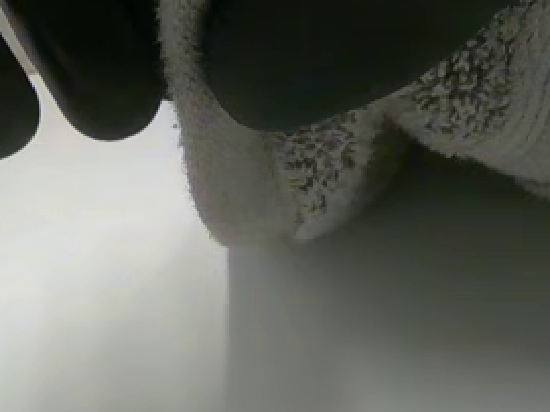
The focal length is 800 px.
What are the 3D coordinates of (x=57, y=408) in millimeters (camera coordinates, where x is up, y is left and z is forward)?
(-73, 79, 287)

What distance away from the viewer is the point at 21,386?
30.3cm

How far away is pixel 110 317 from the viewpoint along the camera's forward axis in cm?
32.9

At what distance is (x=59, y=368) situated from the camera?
0.308 meters

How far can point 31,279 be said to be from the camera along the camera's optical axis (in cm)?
36.6

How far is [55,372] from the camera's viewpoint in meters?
0.306

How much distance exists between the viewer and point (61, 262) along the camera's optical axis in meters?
0.372

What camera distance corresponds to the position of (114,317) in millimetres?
328

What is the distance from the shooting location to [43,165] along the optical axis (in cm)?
45.3

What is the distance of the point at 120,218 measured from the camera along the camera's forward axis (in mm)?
394
